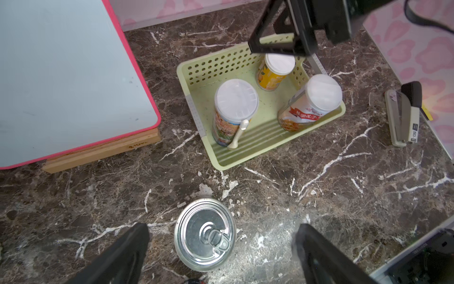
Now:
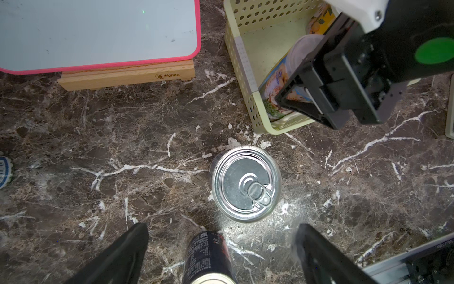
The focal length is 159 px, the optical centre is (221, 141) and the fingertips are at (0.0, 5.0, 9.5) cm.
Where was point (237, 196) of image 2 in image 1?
[198, 245]
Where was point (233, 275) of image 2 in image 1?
out of view
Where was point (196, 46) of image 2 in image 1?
[156, 119]
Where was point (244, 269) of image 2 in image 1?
out of view
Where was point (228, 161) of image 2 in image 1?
[188, 214]
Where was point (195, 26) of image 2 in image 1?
[152, 107]
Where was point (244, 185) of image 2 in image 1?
[204, 234]
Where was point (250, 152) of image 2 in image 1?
[206, 203]
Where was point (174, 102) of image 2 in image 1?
[147, 162]
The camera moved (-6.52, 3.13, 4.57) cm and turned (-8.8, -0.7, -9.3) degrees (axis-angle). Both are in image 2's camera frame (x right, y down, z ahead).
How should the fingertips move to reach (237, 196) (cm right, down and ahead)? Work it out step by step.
Match in image 1: (198, 245)
Lens distortion: small
Corrected for the turn = (198, 245) rotated by (8.8, 0.7, 9.3) degrees = (188, 209)
Parallax in x = 188 - 237 = -49 px
Pixels from centre = 188 - 221 = -33 px
Depth = (focal length × move right - pixels from centre × move ahead) / parallax = (159 × (-6.52) - (-33) × 4.57) / (-49) = (-1036.68 - (-150.81)) / (-49) = -885.87 / (-49) = 18.1 cm
Right of the camera ≈ 1.7 cm
Down from the camera ≈ 5.8 cm
Offset = (right, down, depth) - fingertips = (1.7, 5.8, 18.1) - (0.0, 5.0, 9.5) = (1.7, 0.8, 8.6) cm
Between the fingers? no
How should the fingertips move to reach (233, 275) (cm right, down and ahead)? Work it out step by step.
Match in image 1: out of view, so can't triangulate
Depth ≈ 19.5 cm
Right of the camera ≈ 1.4 cm
Down from the camera ≈ 15.4 cm
Offset = (right, down, depth) - fingertips = (1.4, 15.4, 19.5) - (0.0, 5.0, 9.5) = (1.4, 10.4, 10.0) cm
Between the fingers? no
